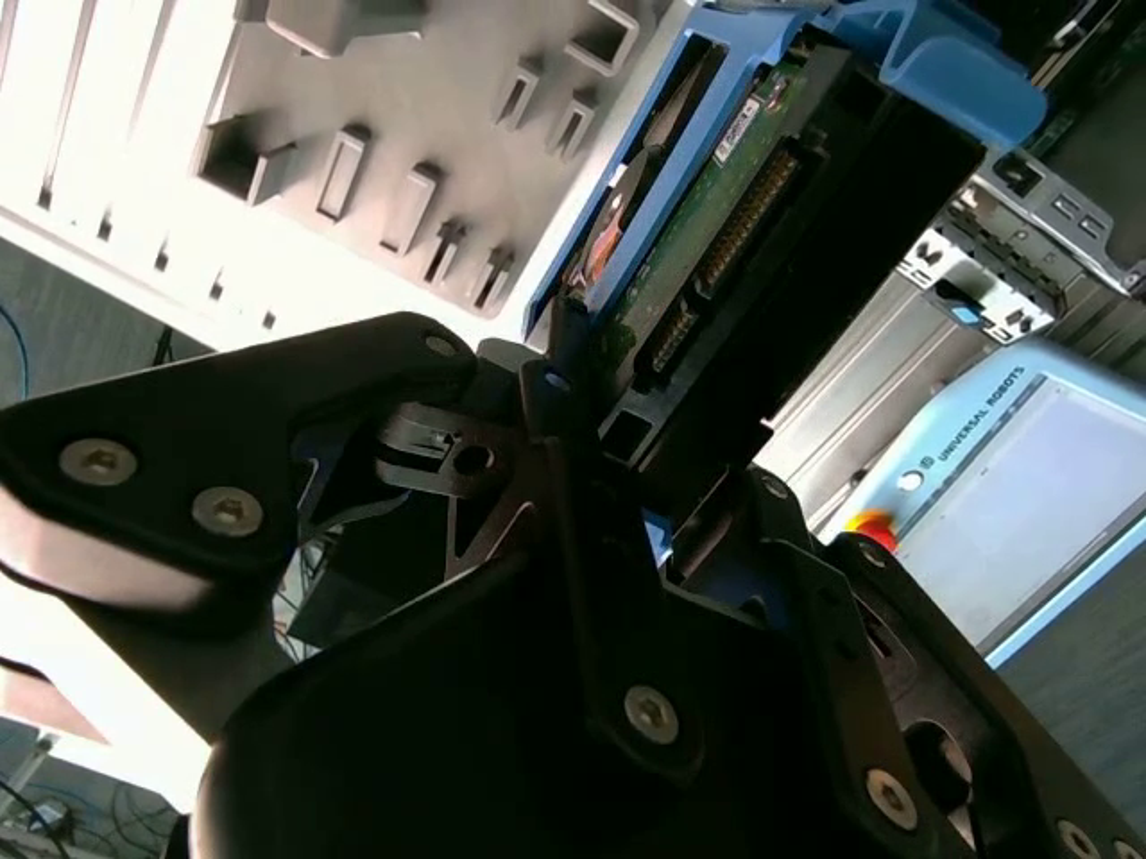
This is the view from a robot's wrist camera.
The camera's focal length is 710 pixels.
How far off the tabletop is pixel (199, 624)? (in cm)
about 40.0cm
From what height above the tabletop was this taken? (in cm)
about 44.6cm
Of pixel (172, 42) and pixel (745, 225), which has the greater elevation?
pixel (745, 225)
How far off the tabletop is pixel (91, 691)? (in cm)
about 40.5cm
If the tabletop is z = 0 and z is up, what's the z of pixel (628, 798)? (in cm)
about 40.8cm
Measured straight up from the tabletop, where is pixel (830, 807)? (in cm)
about 40.3cm
